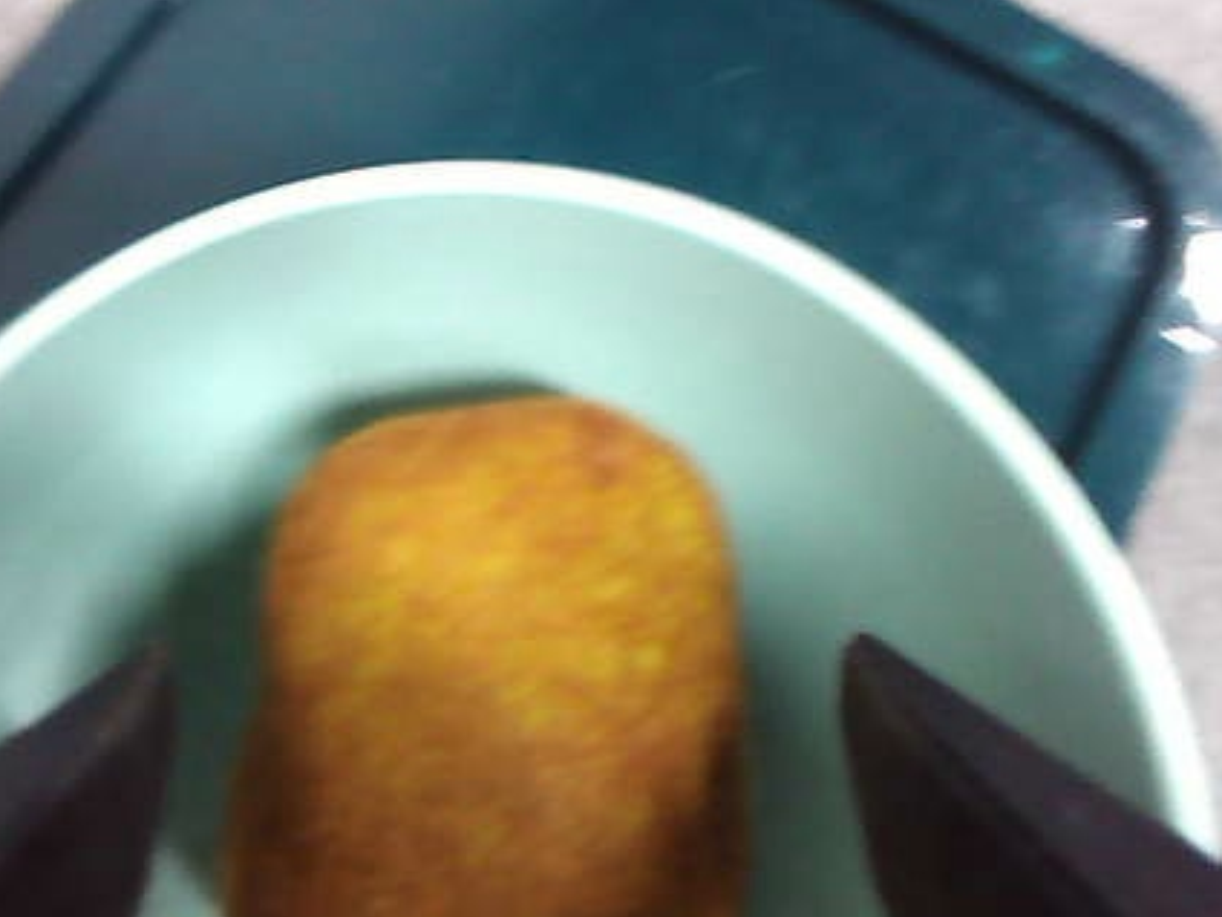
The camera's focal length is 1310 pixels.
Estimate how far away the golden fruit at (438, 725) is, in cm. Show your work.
Actual span ≈ 4.9 cm
Opposite edges: (249, 725), (742, 725)
Span in the image = 742 - 249 = 493 px
Depth = focal length · actual span / span in the image = 1310 · 4.9 / 493 = 13.0 cm
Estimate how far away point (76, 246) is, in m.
0.183
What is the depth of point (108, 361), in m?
0.128
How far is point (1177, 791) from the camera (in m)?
0.111
